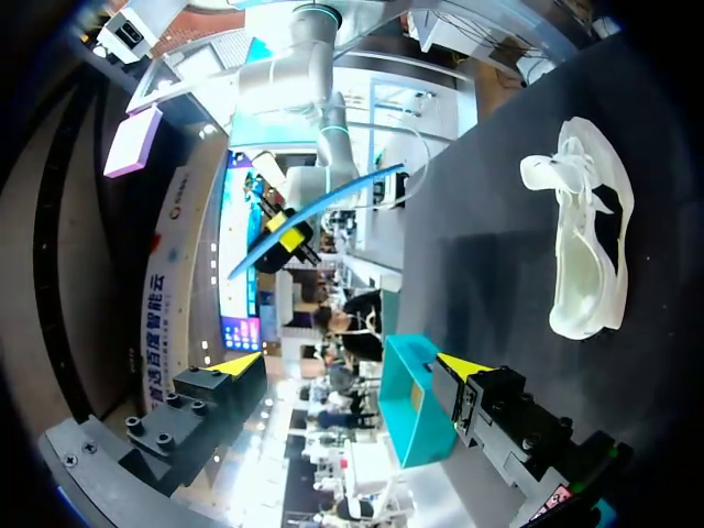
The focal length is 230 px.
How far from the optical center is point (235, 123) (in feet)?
4.094

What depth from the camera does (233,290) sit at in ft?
19.950

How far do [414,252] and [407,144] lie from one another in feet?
9.215

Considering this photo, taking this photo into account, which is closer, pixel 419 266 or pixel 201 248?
pixel 419 266

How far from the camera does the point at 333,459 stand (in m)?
4.090

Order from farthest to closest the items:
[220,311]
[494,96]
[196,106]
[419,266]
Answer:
1. [220,311]
2. [196,106]
3. [494,96]
4. [419,266]

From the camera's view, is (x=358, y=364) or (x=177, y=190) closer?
(x=358, y=364)

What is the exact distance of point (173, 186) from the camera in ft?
13.734

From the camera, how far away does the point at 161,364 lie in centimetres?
417.2

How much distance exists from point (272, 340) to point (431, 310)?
21.334 ft

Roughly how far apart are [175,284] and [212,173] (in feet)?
8.785

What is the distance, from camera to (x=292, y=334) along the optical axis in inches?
247.06

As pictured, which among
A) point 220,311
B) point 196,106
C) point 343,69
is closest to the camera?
point 343,69

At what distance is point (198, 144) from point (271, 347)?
19.250 ft

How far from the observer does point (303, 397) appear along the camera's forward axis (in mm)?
5564

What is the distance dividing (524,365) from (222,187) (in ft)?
22.903

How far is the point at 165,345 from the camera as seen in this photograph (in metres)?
4.287

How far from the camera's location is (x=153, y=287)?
13.488 feet

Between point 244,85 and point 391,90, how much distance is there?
2.861 meters

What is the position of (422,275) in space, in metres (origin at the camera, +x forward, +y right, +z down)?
(0.846, 0.273, 0.023)

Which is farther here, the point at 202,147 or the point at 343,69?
the point at 202,147

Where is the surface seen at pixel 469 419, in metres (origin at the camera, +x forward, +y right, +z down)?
(0.063, 0.043, 0.055)

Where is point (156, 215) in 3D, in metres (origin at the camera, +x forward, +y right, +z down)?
(3.859, -4.431, -1.247)
